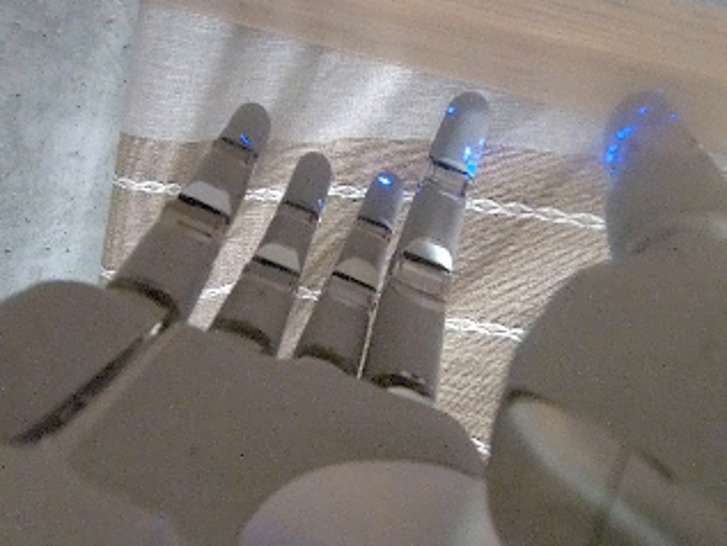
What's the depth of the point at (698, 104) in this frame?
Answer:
about 31.3 centimetres
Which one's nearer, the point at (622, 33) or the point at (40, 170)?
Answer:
the point at (622, 33)
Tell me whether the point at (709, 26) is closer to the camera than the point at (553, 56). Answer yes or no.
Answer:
yes
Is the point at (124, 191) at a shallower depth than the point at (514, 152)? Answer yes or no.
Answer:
no
